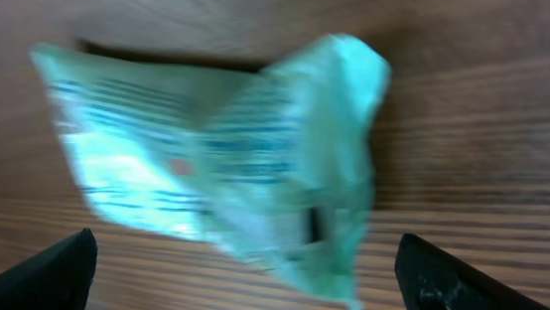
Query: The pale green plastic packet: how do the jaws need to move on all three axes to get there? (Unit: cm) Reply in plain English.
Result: Relative to the jaws and in their own frame, the pale green plastic packet is 0.8 cm to the left, 2.9 cm up and 0.4 cm forward.
